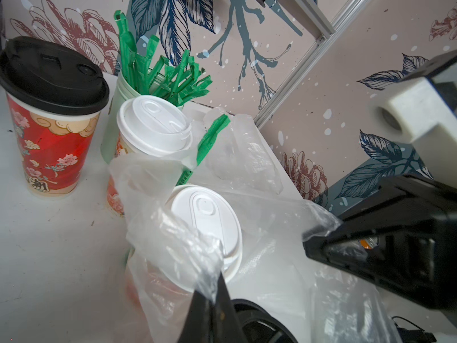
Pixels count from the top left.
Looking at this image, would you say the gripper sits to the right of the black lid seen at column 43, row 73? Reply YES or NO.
YES
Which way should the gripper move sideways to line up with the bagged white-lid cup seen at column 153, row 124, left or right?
Left
